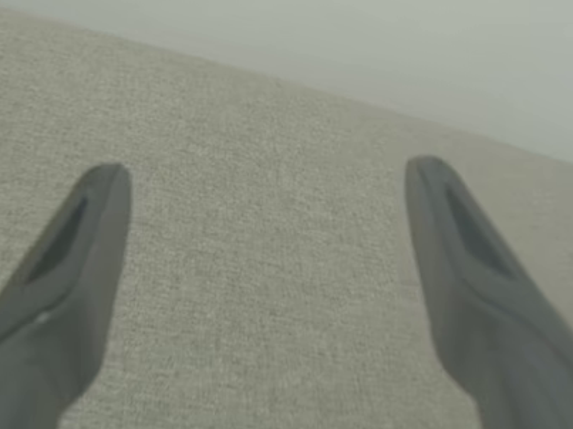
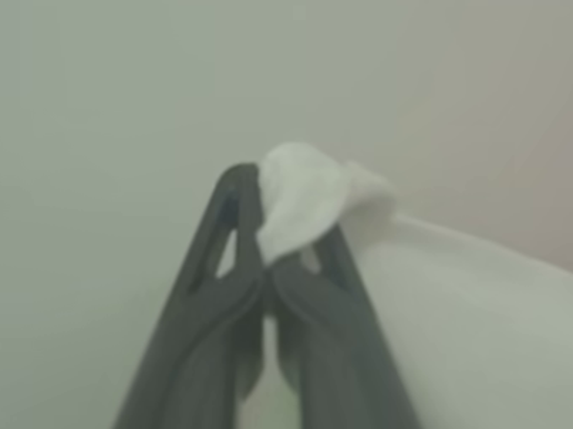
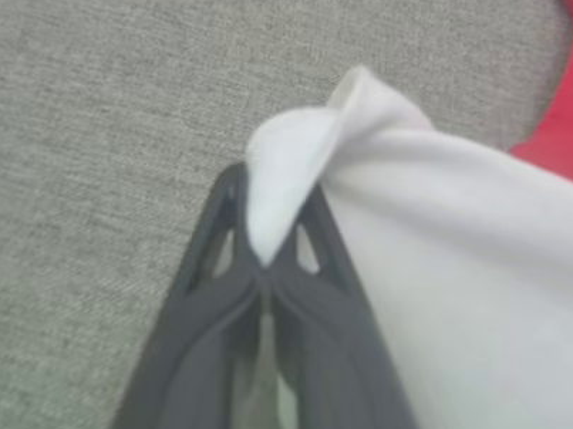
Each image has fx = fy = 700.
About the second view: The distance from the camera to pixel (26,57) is 8.9 inches.
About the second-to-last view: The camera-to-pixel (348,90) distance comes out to 9.0 inches.
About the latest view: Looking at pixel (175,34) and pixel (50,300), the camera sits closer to pixel (50,300).
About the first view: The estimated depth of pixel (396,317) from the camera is 12.0 inches.
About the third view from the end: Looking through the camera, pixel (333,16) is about 23.6 inches away.
